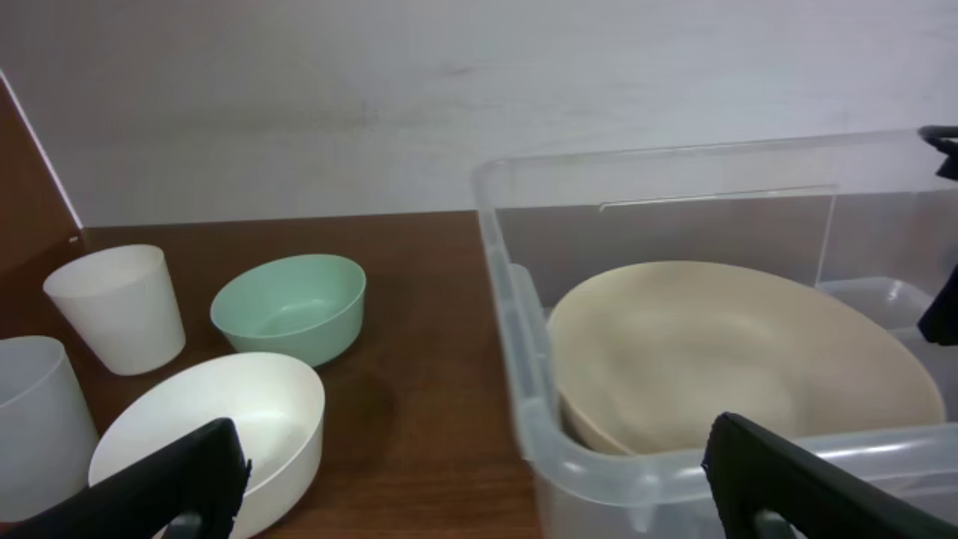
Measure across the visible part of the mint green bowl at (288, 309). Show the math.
Actual span ≈ 11.4 cm
Opposite edges: (211, 310), (361, 310)
Span in pixels = 361 − 211 = 150 px
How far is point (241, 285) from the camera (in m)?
0.40
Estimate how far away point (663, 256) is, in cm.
40.2
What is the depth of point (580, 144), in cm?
59.1
